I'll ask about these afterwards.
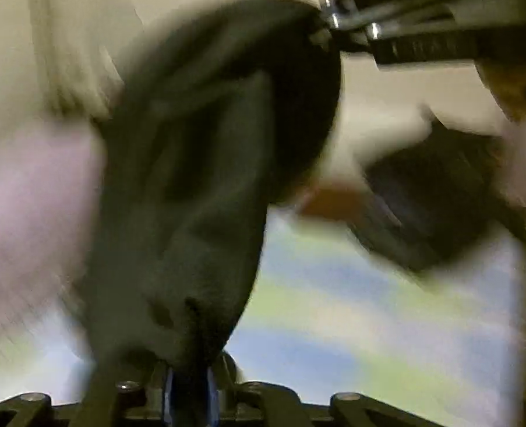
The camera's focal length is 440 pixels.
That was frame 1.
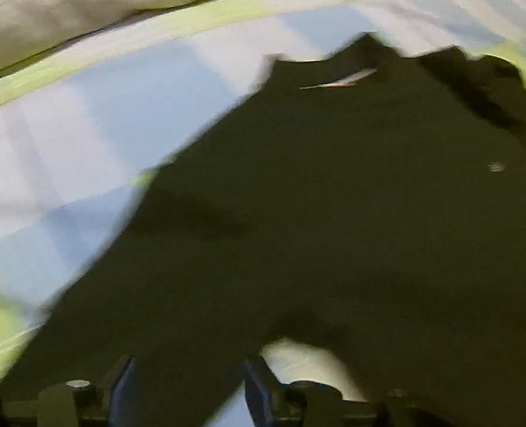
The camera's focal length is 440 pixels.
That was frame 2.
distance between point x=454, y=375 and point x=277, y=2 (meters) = 0.53
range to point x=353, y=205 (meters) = 0.36
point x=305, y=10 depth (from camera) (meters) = 0.58
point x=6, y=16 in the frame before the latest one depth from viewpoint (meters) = 1.63
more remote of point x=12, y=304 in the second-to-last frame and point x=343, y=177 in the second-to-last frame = point x=343, y=177 in the second-to-last frame
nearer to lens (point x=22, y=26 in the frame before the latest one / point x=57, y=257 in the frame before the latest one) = point x=57, y=257 in the frame before the latest one
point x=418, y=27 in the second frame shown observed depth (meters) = 0.62
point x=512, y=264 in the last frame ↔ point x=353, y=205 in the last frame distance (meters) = 0.17
